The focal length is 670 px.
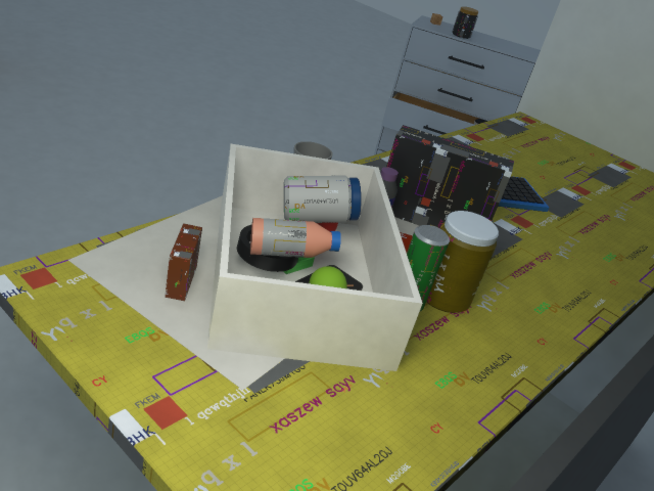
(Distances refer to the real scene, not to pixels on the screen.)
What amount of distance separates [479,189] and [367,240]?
0.236m

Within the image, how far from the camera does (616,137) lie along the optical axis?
185.1 cm

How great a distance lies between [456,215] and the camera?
3.404 ft

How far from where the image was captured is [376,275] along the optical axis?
1055 mm

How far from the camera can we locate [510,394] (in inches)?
36.98

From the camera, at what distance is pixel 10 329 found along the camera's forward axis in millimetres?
1888

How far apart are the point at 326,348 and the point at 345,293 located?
9.4cm

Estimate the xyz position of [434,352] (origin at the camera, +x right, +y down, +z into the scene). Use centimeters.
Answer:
(15.6, 15.4, 97.8)

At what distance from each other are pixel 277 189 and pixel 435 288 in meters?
0.328

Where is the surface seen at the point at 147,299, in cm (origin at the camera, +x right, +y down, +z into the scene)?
(-25.2, 7.6, 93.0)

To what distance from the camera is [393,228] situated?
1006 mm

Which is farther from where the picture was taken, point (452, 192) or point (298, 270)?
point (452, 192)

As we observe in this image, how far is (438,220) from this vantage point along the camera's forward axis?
4.158ft

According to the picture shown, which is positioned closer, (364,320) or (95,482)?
(364,320)

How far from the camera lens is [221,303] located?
834mm

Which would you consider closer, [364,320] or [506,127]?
[364,320]

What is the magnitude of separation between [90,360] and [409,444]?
404mm
